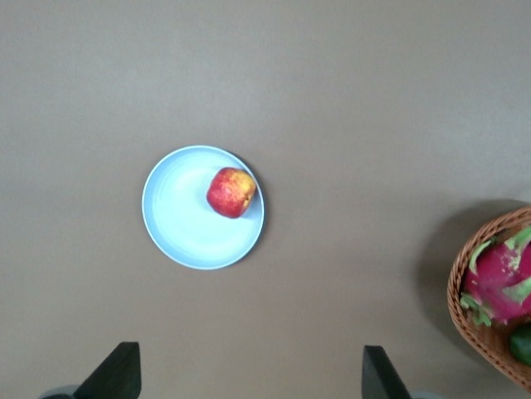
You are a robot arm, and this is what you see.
Please give the horizontal and the vertical move that line up the jaws with the red apple.
(A) right by 52 mm, then up by 74 mm
(B) right by 52 mm, then down by 74 mm
(C) left by 52 mm, then down by 74 mm
(D) left by 52 mm, then up by 74 mm
(D)
The pink dragon fruit: nearer than 300 mm to the end effector's fingertips?
(A) No
(B) Yes
(A)
Say the depth of the red apple.
(A) 534 mm
(B) 1079 mm
(A)
